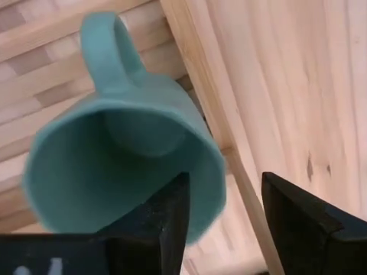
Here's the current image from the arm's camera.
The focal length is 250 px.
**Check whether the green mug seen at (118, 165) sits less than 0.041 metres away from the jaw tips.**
no

